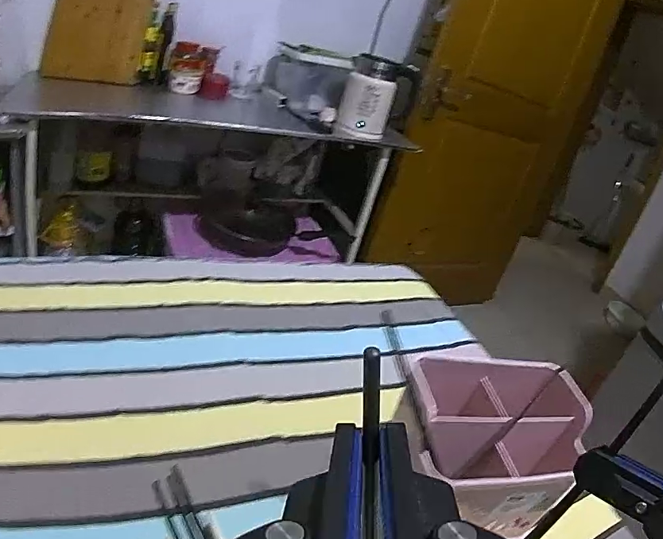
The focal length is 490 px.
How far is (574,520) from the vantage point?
0.398 m

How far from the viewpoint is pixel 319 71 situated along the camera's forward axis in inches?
57.12

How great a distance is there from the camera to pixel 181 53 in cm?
139.9

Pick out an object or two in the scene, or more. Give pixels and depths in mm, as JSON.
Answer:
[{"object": "striped table", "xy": [60, 390], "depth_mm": 392}]

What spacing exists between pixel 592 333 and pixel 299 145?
6.029ft

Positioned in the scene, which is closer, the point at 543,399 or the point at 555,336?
the point at 543,399

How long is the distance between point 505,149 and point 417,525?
1894mm

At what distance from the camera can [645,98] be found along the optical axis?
10.239 ft

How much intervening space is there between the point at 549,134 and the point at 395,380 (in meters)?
1.701

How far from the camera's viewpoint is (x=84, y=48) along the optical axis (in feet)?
4.073

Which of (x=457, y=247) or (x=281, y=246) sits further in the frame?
(x=457, y=247)

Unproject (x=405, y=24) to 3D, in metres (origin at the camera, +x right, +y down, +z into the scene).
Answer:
(0.267, -0.954, 1.705)

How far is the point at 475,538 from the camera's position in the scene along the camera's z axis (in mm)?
71

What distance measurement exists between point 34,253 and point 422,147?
4.103ft

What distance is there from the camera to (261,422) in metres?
0.431

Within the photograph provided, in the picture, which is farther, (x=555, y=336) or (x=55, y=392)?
(x=555, y=336)

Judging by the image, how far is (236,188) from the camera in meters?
1.600

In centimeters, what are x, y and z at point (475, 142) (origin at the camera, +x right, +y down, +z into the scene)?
(51.9, -47.2, 169.5)
